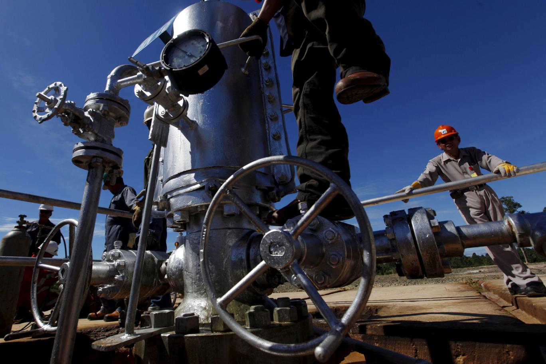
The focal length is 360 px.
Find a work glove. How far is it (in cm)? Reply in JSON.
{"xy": [256, 44], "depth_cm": 170.6}
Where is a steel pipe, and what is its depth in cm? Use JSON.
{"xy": [141, 245], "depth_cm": 146.1}
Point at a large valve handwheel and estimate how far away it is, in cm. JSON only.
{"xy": [61, 276], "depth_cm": 168.3}
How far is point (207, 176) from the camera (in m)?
1.647
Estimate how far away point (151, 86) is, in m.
1.584
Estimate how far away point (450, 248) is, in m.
1.258
